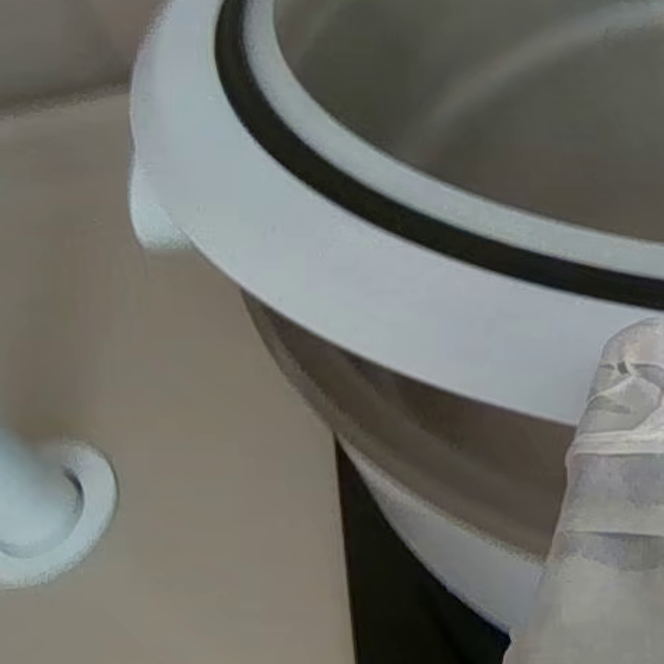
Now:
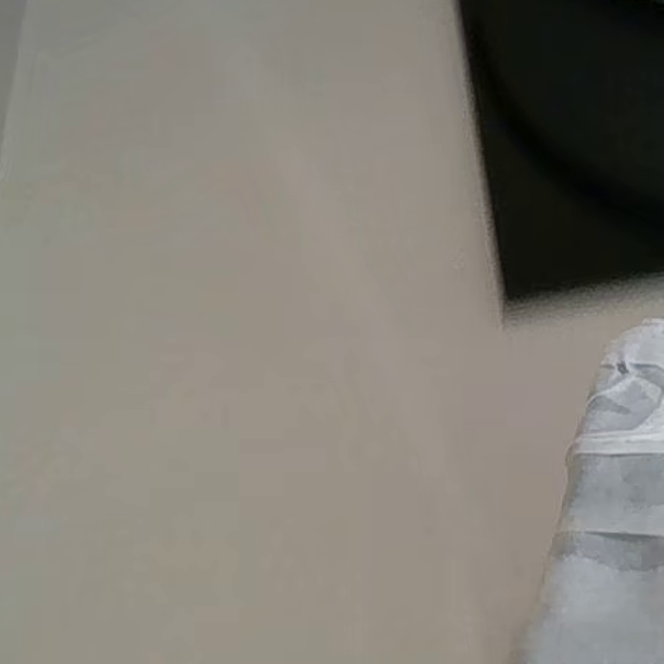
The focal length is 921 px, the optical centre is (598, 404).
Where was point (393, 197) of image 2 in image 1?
out of view
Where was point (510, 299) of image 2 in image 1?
out of view
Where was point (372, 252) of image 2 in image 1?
out of view
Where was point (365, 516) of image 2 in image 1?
out of view
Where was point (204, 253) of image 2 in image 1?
out of view
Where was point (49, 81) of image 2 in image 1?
out of view
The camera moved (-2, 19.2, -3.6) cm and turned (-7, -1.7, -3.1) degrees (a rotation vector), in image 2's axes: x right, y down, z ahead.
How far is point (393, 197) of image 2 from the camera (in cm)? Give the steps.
In image 1: out of view, so can't triangulate
Depth by eye ≈ 30.9 cm
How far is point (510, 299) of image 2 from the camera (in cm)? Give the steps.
In image 1: out of view, so can't triangulate
Depth by eye ≈ 29.1 cm
